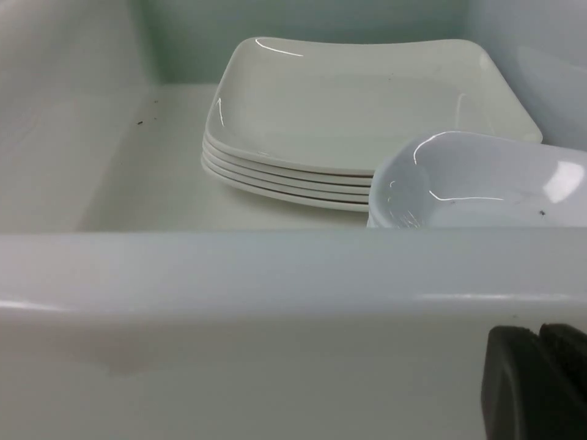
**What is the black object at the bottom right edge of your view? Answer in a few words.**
Part of your gripper

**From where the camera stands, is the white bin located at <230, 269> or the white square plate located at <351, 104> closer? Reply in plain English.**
Closer: the white bin

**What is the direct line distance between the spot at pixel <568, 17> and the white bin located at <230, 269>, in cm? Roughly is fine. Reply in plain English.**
The distance is about 36 cm.

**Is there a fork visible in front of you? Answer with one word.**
No

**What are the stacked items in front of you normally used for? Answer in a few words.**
Serving food

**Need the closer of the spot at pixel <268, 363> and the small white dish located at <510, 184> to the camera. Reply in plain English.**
Going with the spot at pixel <268, 363>.

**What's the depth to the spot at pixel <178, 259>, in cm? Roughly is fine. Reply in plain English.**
Estimated at 13 cm.

